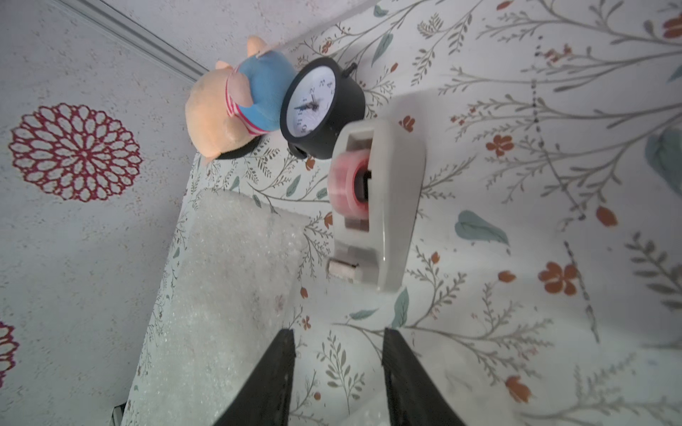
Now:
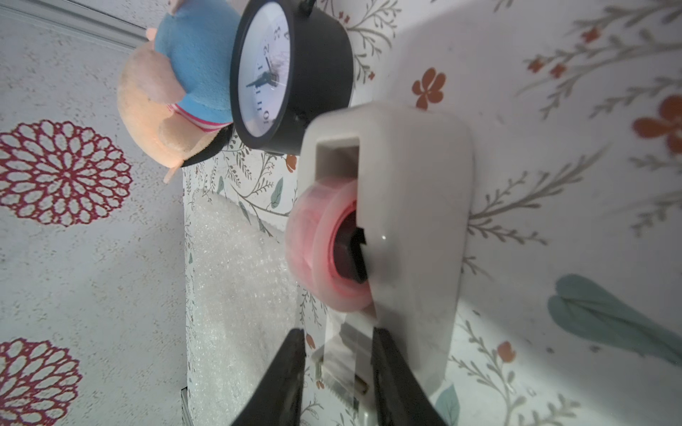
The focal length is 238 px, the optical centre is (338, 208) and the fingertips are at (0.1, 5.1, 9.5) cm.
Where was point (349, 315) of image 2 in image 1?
[353, 239]
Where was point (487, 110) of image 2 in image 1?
[433, 137]
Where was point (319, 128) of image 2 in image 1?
[351, 127]
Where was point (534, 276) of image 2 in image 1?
[449, 214]
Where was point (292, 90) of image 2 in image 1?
[332, 112]
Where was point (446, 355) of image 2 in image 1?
[403, 269]
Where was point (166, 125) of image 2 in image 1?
[230, 120]
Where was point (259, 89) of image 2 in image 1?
[301, 112]
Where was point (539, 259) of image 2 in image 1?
[451, 205]
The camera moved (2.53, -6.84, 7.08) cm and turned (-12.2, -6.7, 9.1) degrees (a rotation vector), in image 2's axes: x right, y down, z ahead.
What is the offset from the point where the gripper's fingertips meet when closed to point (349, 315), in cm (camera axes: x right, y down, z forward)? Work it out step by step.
In image 1: (353, 239)
Lens distortion: small
Corrected for the turn = (353, 239) rotated by (12.2, 6.7, -9.1) degrees = (382, 183)
Disparity in y = 183 - 315 = -132 px
Pixels from centre = 183 - 208 = -25 px
Depth = (focal length × move down - pixels from centre × move ahead) / disparity = (238 × (-6.84) - (-25) × 7.08) / (-132) = (-1627.92 - (-177)) / (-132) = -1450.92 / (-132) = 11.0 cm
Right of the camera ≈ 0.5 cm
Down from the camera ≈ 4.6 cm
Offset = (right, down, depth) - fingertips = (0.5, 4.6, 11.0) - (0.1, 5.1, 9.5) = (0.4, -0.5, 1.5) cm
Would closing now pinch that exact spot? no
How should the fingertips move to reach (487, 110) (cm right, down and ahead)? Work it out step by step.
In image 1: (433, 137)
Lens distortion: small
Corrected for the turn = (433, 137) rotated by (12.2, 6.7, -9.1) degrees = (460, 51)
Disparity in y = 51 - 110 = -59 px
Pixels from centre = 51 - 208 = -157 px
Depth = (focal length × move down - pixels from centre × move ahead) / disparity = (238 × (-6.84) - (-157) × 7.08) / (-59) = (-1627.92 - (-1111.56)) / (-59) = -516.36 / (-59) = 8.8 cm
Right of the camera ≈ 5.5 cm
Down from the camera ≈ -3.4 cm
Offset = (right, down, depth) - fingertips = (5.5, -3.4, 8.8) - (0.1, 5.1, 9.5) = (5.4, -8.5, -0.7) cm
Would closing now pinch that exact spot? no
